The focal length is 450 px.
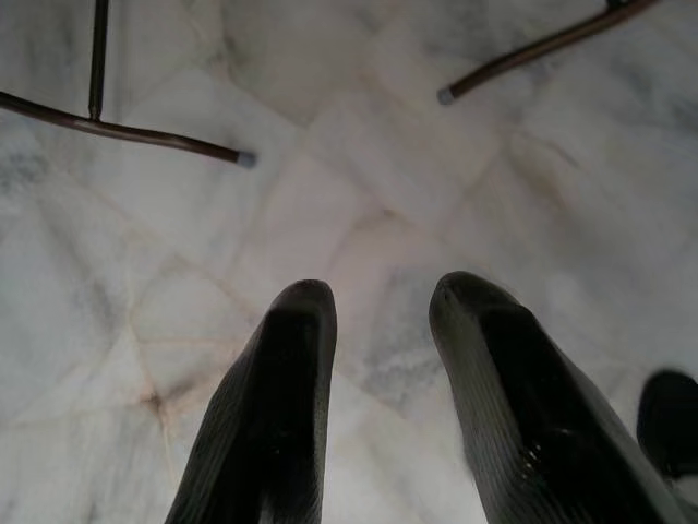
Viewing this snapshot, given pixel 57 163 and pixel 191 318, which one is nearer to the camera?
pixel 191 318

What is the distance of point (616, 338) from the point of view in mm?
611

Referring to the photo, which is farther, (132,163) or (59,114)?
(132,163)

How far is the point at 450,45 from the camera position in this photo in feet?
2.522

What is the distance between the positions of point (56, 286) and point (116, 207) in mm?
184

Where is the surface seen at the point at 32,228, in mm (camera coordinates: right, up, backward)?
(-608, 64, -832)

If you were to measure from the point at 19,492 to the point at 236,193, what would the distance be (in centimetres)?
64.8

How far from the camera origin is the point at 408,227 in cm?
68.6

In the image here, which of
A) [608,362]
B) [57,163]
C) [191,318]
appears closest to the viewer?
[608,362]

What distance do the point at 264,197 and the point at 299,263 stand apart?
132mm

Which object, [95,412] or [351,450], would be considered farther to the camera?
[95,412]

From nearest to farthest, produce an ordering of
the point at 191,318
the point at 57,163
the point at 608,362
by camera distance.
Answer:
the point at 608,362
the point at 191,318
the point at 57,163

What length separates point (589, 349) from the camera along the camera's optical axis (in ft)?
2.033

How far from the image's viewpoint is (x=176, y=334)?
738mm

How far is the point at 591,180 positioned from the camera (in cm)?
65.3

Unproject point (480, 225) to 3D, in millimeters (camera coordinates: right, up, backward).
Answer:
(191, 56, -668)

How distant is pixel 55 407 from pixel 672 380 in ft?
3.216

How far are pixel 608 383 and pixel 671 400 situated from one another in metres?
0.077

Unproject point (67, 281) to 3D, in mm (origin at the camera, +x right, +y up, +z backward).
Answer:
(-524, -34, -805)

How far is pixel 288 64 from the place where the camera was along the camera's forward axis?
80.1cm

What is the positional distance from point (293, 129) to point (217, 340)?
379 millimetres

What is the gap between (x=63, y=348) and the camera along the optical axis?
31.09 inches

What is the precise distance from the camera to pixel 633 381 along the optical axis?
0.604m
